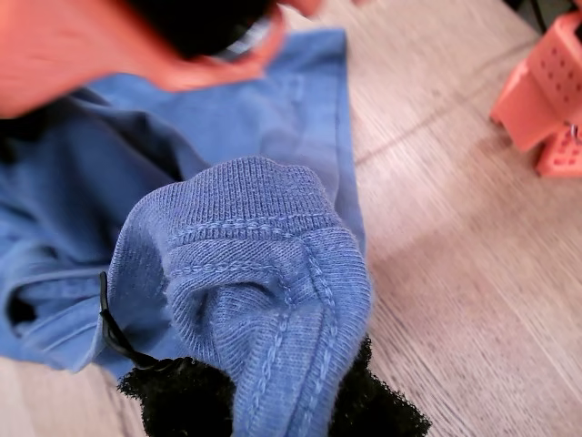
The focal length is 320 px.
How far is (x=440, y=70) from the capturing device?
287mm

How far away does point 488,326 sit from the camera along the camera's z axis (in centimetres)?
22.5

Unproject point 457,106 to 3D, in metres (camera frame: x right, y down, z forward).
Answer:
(0.141, -0.093, 0.274)

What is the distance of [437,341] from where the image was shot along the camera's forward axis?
22.5 centimetres

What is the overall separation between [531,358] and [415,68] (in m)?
0.249

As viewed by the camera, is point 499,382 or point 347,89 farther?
point 347,89

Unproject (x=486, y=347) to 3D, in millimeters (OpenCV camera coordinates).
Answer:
(134, 93, 221)

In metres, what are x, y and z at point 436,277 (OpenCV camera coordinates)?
(0.108, 0.047, 0.239)

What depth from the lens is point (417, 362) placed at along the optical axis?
22.2 centimetres

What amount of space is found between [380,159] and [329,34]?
0.137 metres

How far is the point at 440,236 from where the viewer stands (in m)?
0.247

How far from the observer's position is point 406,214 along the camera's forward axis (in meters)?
0.255

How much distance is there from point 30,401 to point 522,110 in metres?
0.418

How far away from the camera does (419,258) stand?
24.4 centimetres

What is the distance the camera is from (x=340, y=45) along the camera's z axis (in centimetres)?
30.1

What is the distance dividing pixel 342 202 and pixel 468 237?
0.100 meters

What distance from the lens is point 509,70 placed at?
0.912ft

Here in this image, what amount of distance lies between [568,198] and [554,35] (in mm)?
129

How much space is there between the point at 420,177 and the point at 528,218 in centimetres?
8.4
